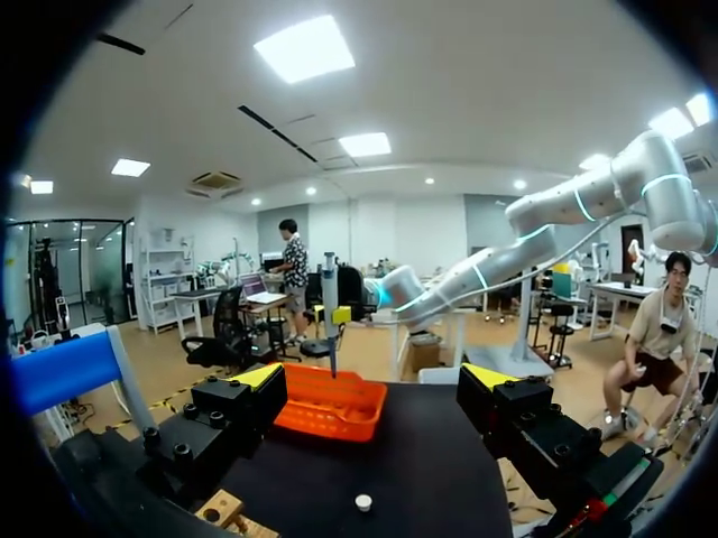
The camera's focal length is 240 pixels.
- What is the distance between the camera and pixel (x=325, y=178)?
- 381 centimeters.
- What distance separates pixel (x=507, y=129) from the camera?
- 205 centimeters.
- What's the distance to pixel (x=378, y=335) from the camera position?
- 333 centimeters.
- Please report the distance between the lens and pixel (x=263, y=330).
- 257 centimeters.
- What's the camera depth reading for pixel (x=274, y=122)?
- 200 centimeters.
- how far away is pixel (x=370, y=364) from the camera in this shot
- 242 centimeters.
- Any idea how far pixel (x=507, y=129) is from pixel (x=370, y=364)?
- 316 centimeters.
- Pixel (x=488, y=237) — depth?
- 478 centimeters.
